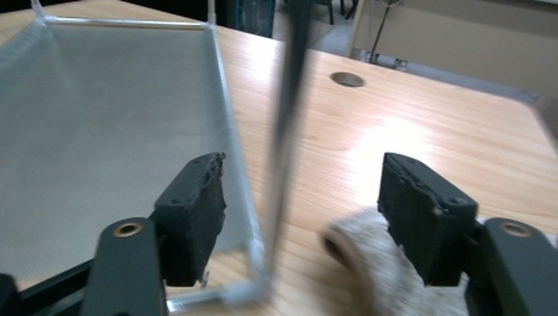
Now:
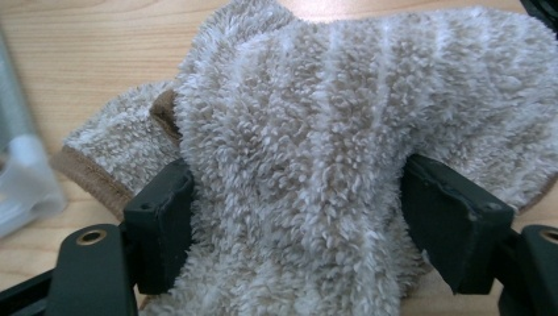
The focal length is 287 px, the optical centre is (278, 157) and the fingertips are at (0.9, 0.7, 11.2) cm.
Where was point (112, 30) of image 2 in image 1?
[319, 158]
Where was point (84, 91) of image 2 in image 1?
[305, 191]
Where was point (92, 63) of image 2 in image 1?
[309, 176]
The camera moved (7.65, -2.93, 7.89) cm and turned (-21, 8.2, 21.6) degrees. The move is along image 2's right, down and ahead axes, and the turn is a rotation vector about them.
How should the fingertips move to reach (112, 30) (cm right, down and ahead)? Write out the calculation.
Match in image 1: (319, 158)
Lens distortion: small
With the camera's turn undone = (319, 158) rotated by (21, -8.2, -21.6) degrees = (256, 42)
Shift in x = 256 − 112 = 144 px
Pixels from centre = 256 − 278 = -22 px
Depth = (focal length × move right − pixels from centre × move ahead) ÷ shift = (287 × 7.65 − (-22) × 7.89) ÷ 144 = (2195.55 − (-173.58)) ÷ 144 = 2369.13 ÷ 144 = 16.5 cm
Right of the camera = (x − centre x) × depth ÷ focal length = (112 − 278) × 16.5 ÷ 287 = -9.5 cm
Down from the camera = (y − centre y) × depth ÷ focal length = (30 − 157) × 16.5 ÷ 287 = -7.3 cm
From the fingertips = (right, down, depth) − fingertips = (-9.5, -7.3, 16.5) − (0.9, 0.7, 11.2) = (-10.4, -8.0, 5.3) cm
Would the fingertips close on that exact spot? no
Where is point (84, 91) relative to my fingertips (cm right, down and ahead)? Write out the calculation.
Match in image 1: (305, 191)
Lens distortion: small
With the camera's turn undone = (305, 191) rotated by (21, -8.2, -21.6) degrees = (255, 82)
Shift in x = 255 − 84 = 171 px
Pixels from centre = 255 − 278 = -23 px
Depth = (focal length × move right − pixels from centre × move ahead) ÷ shift = (287 × 7.65 − (-23) × 7.89) ÷ 171 = (2195.55 − (-181.47)) ÷ 171 = 2377.02 ÷ 171 = 13.9 cm
Right of the camera = (x − centre x) × depth ÷ focal length = (84 − 278) × 13.9 ÷ 287 = -9.4 cm
Down from the camera = (y − centre y) × depth ÷ focal length = (91 − 157) × 13.9 ÷ 287 = -3.2 cm
From the fingertips = (right, down, depth) − fingertips = (-9.4, -3.2, 13.9) − (0.9, 0.7, 11.2) = (-10.3, -3.9, 2.7) cm
Would the fingertips close on that exact spot? no
